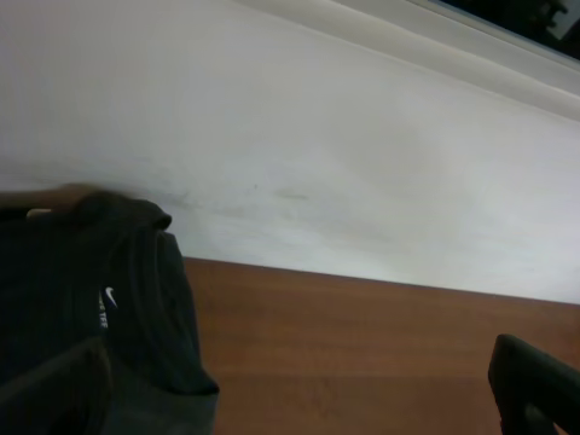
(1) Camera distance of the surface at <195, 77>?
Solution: Approximately 315mm.
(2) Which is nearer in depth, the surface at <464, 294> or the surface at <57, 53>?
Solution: The surface at <57, 53>.
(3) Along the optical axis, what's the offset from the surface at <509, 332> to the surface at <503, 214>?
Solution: Approximately -179mm.
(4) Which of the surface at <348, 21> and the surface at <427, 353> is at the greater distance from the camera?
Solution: The surface at <427, 353>.
